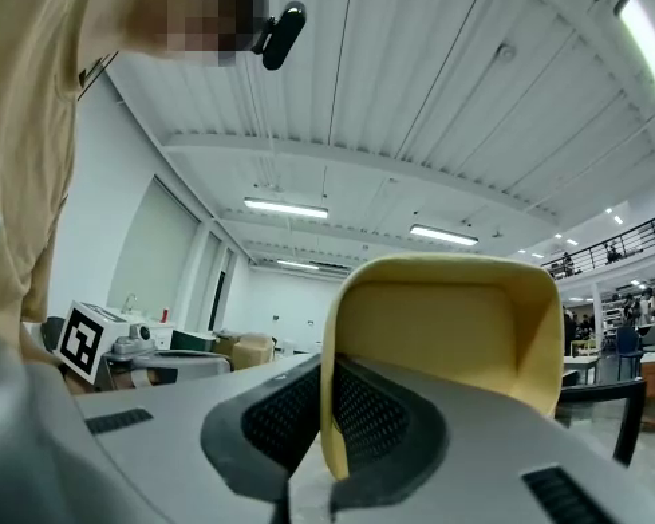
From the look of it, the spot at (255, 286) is 5.34 m from the camera.
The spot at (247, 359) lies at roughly 3.52 m from the camera.
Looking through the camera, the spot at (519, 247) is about 3.16 m away.
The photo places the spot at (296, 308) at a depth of 5.30 m.
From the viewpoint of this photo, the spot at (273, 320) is 5.16 m away.
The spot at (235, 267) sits 4.94 m from the camera.
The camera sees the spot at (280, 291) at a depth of 5.39 m.
